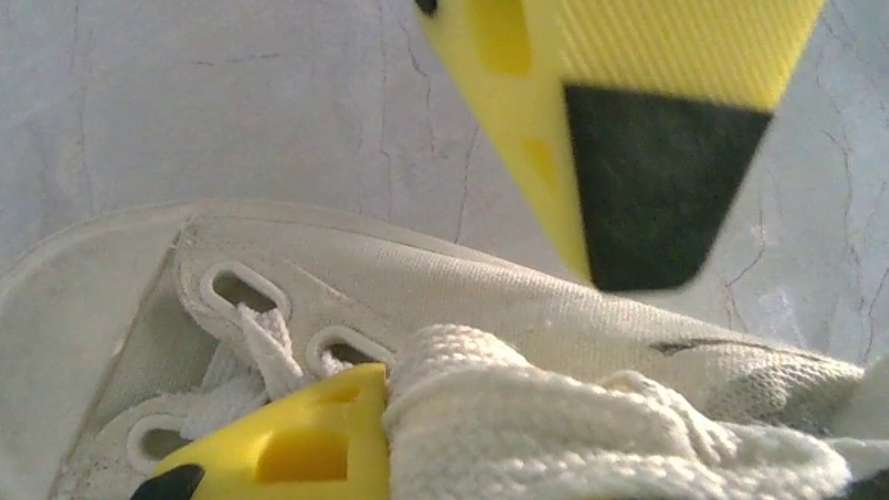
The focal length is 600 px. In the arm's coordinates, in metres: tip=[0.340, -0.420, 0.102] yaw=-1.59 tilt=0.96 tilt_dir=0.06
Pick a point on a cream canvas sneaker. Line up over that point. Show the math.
Cream canvas sneaker: pixel (151, 325)
Where the gripper would land: (432, 446)
Gap right in the picture ≈ -0.059 m
Gap up in the picture ≈ 0.023 m
Picture right, in the arm's axes = (cos(yaw), sin(yaw)) = (cos(-1.59), sin(-1.59)) = (-0.019, -1.000)
Picture up, in the arm's axes = (-sin(yaw), cos(yaw)) = (1.000, -0.019)
Move = gap right × picture right + gap up × picture up = -0.059 × (-0.019, -1.000) + 0.023 × (1.000, -0.019) = (0.024, 0.059) m
Target = tip + move = (0.340, -0.420) + (0.024, 0.059) = (0.364, -0.361) m
Distance to move = √(0.024² + 0.059²) = 0.064 m
Lined up already (within 0.02 m)? 0.064 ≥ 0.02, so no
